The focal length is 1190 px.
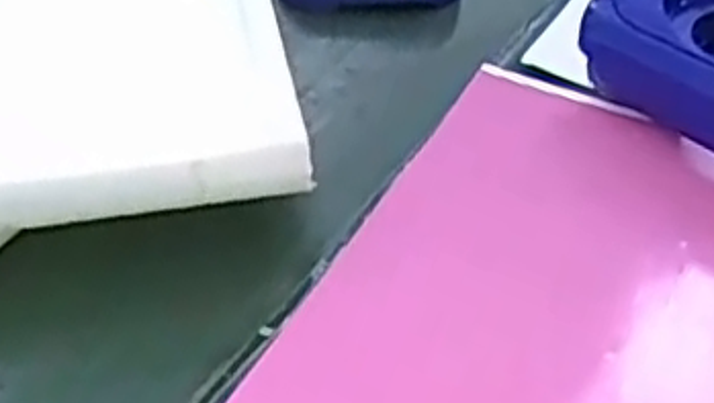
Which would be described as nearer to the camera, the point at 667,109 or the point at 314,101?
the point at 667,109

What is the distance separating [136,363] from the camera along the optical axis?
2.645 feet

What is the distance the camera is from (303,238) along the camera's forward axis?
870mm

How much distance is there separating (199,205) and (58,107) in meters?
0.16

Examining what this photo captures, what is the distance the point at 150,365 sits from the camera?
80.8cm

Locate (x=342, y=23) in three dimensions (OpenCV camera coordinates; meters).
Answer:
(-0.013, -0.161, 1.075)

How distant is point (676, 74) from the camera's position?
0.85 meters

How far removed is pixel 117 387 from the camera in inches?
31.20

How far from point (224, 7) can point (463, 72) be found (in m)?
0.22

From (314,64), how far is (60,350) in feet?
1.16

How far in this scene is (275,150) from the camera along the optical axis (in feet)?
2.67

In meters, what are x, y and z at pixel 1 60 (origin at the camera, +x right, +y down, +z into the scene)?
(-0.277, -0.110, 0.926)

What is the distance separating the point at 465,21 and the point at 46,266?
473 millimetres

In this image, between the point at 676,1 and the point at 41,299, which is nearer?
the point at 41,299

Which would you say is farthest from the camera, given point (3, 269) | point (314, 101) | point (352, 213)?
point (314, 101)

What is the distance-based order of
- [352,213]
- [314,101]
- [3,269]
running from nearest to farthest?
[3,269] < [352,213] < [314,101]

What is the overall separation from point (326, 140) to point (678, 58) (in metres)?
0.26

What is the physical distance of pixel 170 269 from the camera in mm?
841

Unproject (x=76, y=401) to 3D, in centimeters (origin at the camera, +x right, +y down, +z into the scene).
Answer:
(-18.2, 13.0, 78.2)

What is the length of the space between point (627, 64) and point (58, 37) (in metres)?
0.45

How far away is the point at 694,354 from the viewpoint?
2.496 ft

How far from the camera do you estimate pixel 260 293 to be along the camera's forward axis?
34.14 inches

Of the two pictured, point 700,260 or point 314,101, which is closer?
point 700,260
